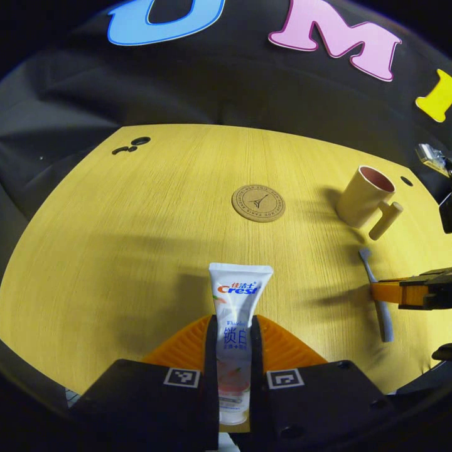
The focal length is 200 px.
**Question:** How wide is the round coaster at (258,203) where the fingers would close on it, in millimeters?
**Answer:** 90 millimeters

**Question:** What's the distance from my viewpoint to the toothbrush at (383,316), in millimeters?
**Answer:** 214 millimeters

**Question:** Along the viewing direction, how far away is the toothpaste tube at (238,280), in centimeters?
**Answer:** 13.6 centimeters

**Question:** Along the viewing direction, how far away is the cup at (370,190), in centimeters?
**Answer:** 26.0 centimeters

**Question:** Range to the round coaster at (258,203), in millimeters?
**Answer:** 329 millimeters

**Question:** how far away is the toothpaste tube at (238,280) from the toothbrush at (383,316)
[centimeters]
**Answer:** 25.1 centimeters

